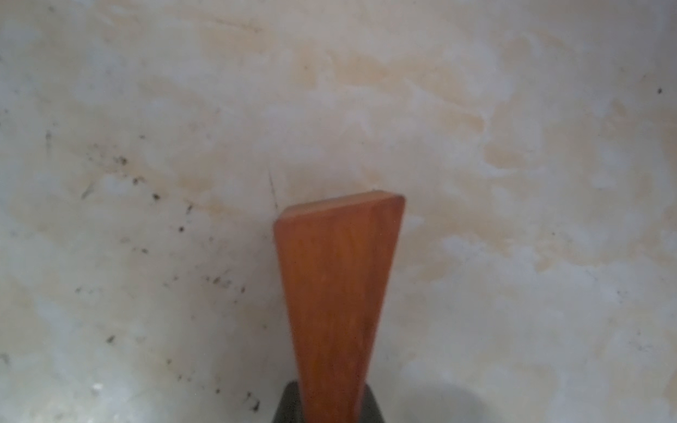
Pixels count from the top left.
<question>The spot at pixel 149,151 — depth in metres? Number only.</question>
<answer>0.082</answer>
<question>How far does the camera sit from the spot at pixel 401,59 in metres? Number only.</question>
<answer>0.096</answer>
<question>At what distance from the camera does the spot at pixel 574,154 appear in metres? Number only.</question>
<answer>0.115</answer>
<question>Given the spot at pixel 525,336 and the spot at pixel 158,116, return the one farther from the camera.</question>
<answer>spot at pixel 525,336</answer>
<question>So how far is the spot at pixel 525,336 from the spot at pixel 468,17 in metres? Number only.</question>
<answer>0.089</answer>
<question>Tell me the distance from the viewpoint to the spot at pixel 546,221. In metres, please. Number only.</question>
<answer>0.115</answer>
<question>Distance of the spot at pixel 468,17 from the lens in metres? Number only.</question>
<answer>0.101</answer>
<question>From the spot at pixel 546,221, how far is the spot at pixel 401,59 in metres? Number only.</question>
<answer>0.064</answer>
